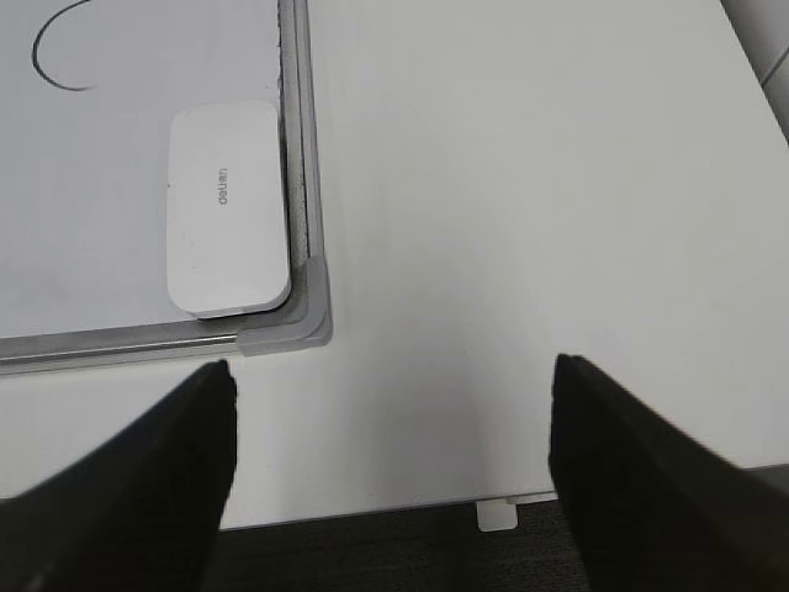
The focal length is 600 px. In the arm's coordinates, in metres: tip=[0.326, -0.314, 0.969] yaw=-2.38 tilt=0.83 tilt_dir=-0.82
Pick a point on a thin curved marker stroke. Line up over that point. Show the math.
Thin curved marker stroke: pixel (33, 54)
Spot straight below the gripper: (383, 478)
Offset right in the picture ≈ -0.232 m
Offset up in the picture ≈ 0.275 m
Picture right, in the arm's axes = (cos(yaw), sin(yaw)) = (cos(-2.38), sin(-2.38)) = (-0.724, -0.690)
Picture up, in the arm's axes = (-sin(yaw), cos(yaw)) = (0.690, -0.724)
Move = offset right × picture right + offset up × picture up = -0.232 × (-0.724, -0.690) + 0.275 × (0.690, -0.724) = (0.358, -0.039) m
Goal = tip + move = (0.326, -0.314) + (0.358, -0.039) = (0.684, -0.353) m
Length of the move = √(0.358² + (-0.039)²) = 0.360 m
Lined up before the move (within 0.02 m)? 0.360 ≥ 0.02, so no
